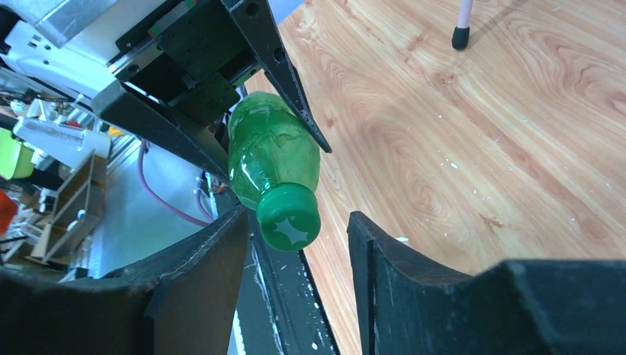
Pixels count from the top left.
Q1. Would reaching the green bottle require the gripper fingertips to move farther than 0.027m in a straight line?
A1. Yes.

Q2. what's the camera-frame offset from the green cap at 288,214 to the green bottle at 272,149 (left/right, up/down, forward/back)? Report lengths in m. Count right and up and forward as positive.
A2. [-0.011, 0.033, 0.031]

